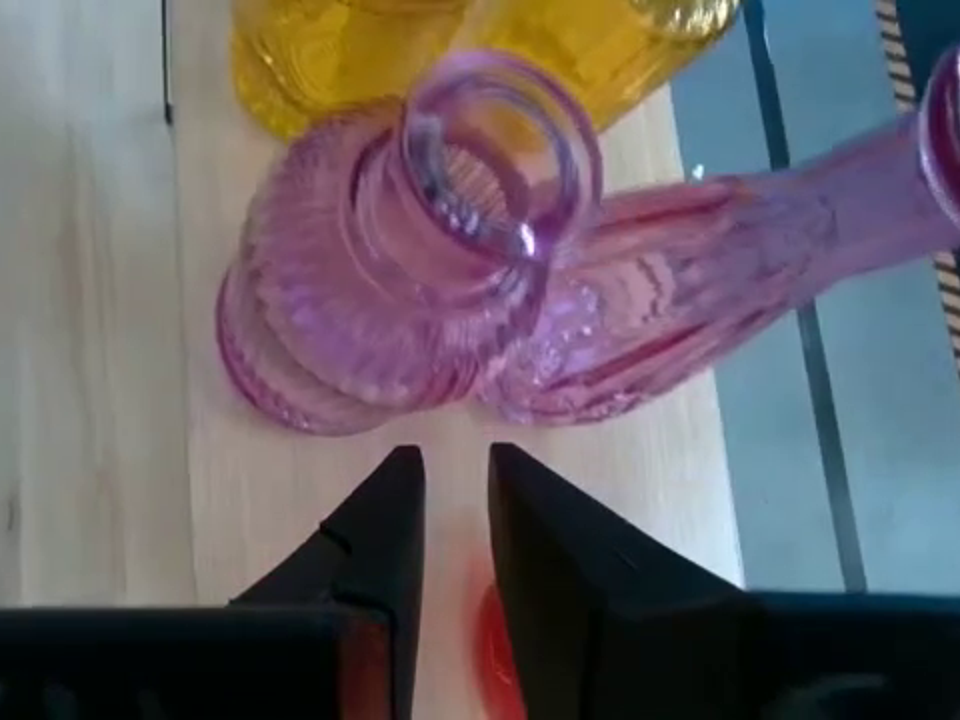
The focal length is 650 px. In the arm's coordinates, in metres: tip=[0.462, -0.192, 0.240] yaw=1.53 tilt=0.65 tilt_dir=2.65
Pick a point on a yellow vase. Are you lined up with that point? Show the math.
Yellow vase: at (329, 53)
Spot straight below the gripper: (333, 483)
Error right in the picture ≈ -0.015 m
Error up in the picture ≈ 0.108 m
Picture right, in the arm's axes = (cos(yaw), sin(yaw)) = (cos(1.53), sin(1.53)) = (0.041, 0.999)
Picture up, in the arm's axes = (-sin(yaw), cos(yaw)) = (-0.999, 0.041)
Move = error right × picture right + error up × picture up = -0.015 × (0.041, 0.999) + 0.108 × (-0.999, 0.041) = (-0.109, -0.011) m
New position = tip + move = (0.462, -0.192) + (-0.109, -0.011) = (0.353, -0.203) m
Distance to move = √((-0.109)² + (-0.011)²) = 0.110 m
Lined up (within 0.02 m)? 0.110 ≥ 0.02, so no
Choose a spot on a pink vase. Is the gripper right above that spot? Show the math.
Pink vase: at (711, 253)
Spot straight below the gripper: (333, 483)
Error right in the picture ≈ 0.062 m
Error up in the picture ≈ 0.049 m
Picture right, in the arm's axes = (cos(yaw), sin(yaw)) = (cos(1.53), sin(1.53)) = (0.041, 0.999)
Picture up, in the arm's axes = (-sin(yaw), cos(yaw)) = (-0.999, 0.041)
Move = error right × picture right + error up × picture up = 0.062 × (0.041, 0.999) + 0.049 × (-0.999, 0.041) = (-0.046, 0.064) m
New position = tip + move = (0.462, -0.192) + (-0.046, 0.064) = (0.416, -0.128) m
Distance to move = √((-0.046)² + 0.064²) = 0.079 m
Lined up (within 0.02 m)? 0.079 ≥ 0.02, so no
